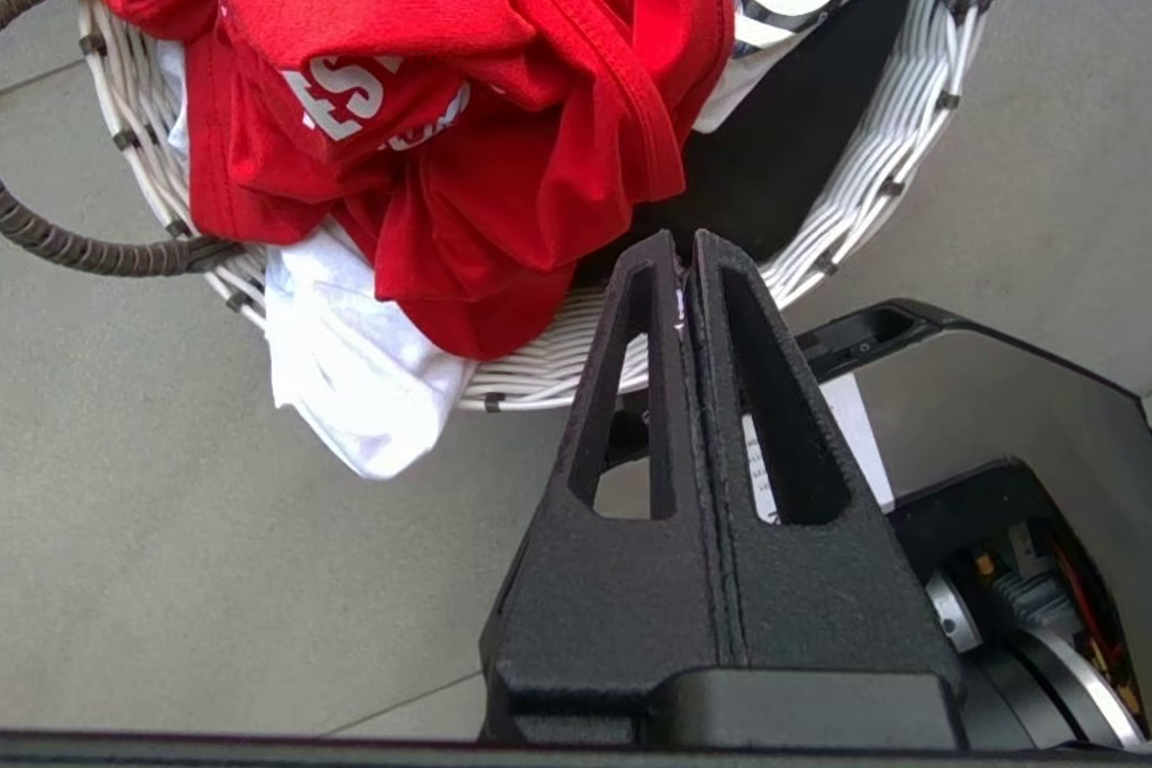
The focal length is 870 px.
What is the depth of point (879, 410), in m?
0.497
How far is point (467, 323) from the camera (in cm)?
35.9
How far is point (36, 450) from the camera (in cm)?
68.9
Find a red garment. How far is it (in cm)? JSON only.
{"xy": [458, 36], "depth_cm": 23.2}
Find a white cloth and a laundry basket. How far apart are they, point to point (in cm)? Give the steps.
White cloth: pixel (368, 381), depth ≈ 36.5 cm
Laundry basket: pixel (523, 381), depth ≈ 39.4 cm
Difference across the image ≈ 6.3 cm
Depth difference = 39.4 - 36.5 = 2.9 cm
Total distance = sqrt(difference across the image^2 + depth difference^2) = sqrt(6.3^2 + 2.9^2) = 6.9 cm
